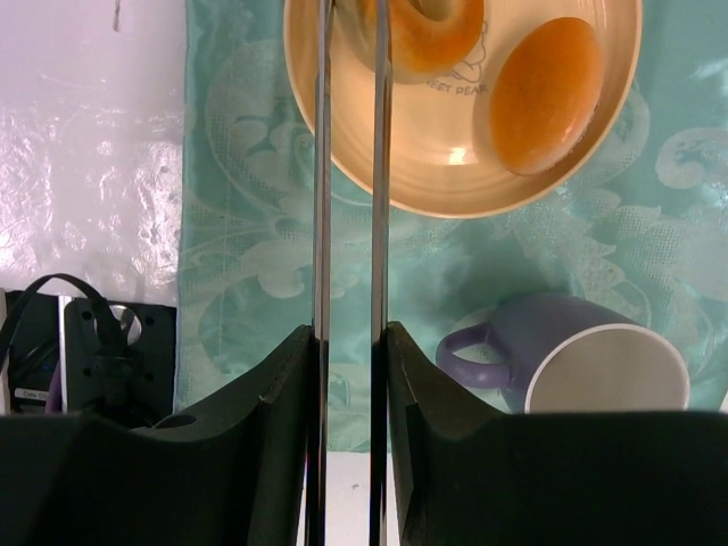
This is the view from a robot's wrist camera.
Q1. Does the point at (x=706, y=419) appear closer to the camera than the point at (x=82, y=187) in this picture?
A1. yes

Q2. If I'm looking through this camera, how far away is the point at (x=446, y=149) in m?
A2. 0.278 m

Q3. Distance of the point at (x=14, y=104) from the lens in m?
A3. 0.266 m

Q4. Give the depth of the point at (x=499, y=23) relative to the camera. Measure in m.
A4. 0.264 m

